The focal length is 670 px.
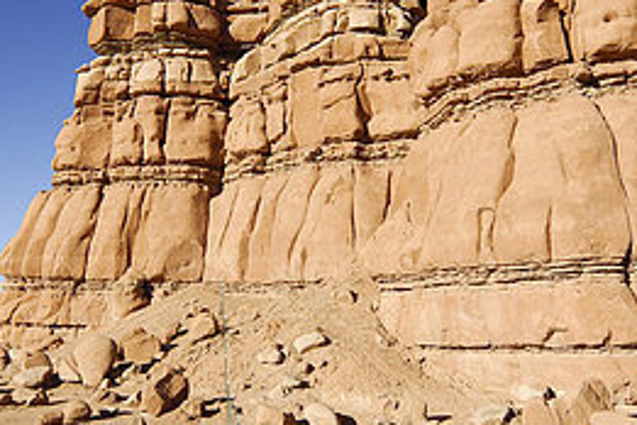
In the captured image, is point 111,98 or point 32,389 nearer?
point 32,389

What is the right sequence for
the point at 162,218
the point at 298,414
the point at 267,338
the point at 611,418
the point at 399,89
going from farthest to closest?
the point at 162,218 > the point at 399,89 > the point at 267,338 > the point at 298,414 > the point at 611,418

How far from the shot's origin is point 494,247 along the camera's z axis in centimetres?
2100

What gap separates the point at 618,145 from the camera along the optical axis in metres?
20.6

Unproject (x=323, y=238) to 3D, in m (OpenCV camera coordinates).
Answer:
(0.06, 1.00, 29.29)

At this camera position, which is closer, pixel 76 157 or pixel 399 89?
pixel 399 89

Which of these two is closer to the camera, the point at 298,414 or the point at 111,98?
the point at 298,414

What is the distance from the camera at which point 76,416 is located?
21197 millimetres

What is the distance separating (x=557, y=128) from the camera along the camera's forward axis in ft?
69.5

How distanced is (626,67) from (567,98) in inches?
73.6

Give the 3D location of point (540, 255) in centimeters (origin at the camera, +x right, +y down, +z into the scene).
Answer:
(611, 109, 2008)

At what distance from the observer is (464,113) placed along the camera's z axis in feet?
79.8

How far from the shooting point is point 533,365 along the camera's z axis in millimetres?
19953

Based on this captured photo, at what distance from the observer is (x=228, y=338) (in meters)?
26.1

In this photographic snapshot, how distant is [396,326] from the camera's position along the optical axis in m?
24.4

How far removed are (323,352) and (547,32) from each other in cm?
1280

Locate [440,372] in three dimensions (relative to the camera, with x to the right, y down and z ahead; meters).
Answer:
(3.63, 4.85, 22.19)

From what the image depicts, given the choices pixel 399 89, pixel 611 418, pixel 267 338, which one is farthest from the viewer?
pixel 399 89

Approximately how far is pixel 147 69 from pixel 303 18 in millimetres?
10602

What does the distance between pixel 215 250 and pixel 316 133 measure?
25.8ft

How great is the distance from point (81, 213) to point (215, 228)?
8.42m

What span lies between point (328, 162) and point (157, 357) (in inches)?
451

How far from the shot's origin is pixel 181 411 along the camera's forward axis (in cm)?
2151
